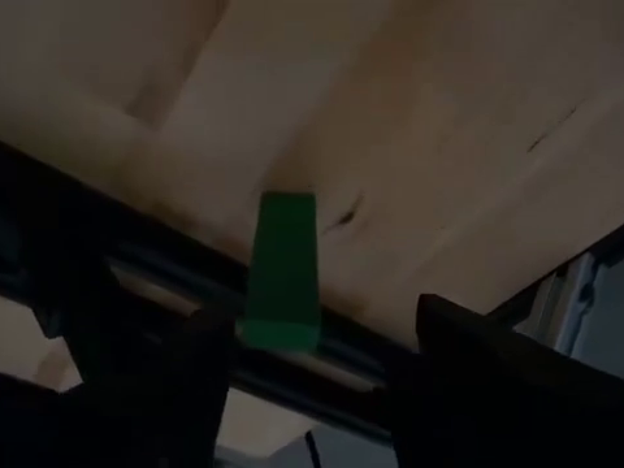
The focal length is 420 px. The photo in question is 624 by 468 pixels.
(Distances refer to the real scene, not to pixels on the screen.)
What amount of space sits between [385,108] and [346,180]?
3.5cm

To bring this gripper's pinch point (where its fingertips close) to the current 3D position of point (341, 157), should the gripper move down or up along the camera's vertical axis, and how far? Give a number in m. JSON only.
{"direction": "up", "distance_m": 0.052}

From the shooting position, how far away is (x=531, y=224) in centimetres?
20.2

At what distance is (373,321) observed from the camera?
24.5cm

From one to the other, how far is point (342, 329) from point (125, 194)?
132 millimetres

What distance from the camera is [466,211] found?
196 millimetres

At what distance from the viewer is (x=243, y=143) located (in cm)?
17.2

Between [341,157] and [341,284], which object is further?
[341,284]

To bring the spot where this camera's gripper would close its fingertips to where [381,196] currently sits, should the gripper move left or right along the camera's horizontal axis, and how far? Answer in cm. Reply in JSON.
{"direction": "right", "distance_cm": 2.7}

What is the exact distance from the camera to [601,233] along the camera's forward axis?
0.676 ft

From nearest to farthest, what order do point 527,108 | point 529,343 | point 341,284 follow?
point 529,343 → point 527,108 → point 341,284

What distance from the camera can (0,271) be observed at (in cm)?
18.6

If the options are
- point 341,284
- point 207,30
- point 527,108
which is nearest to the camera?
point 207,30

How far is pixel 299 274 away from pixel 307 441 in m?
0.23

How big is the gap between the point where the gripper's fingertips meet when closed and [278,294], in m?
0.03

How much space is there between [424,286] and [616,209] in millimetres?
93

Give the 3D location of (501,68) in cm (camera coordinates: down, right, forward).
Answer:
(-6.0, 6.8, 15.6)

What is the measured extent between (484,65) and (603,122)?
5.7 cm

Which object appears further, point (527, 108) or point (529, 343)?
point (527, 108)

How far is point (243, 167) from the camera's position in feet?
0.59

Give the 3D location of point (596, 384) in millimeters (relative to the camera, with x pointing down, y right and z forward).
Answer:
(22, 41, 62)

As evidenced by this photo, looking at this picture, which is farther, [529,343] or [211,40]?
[211,40]

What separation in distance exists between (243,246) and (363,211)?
61 millimetres

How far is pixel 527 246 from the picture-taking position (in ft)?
0.69

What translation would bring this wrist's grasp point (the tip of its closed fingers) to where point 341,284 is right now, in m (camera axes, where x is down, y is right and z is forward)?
(0.007, 0.011, 0.116)

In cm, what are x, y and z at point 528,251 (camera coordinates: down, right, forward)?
(0.9, 10.7, 21.3)

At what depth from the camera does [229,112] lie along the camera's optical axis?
0.16 m
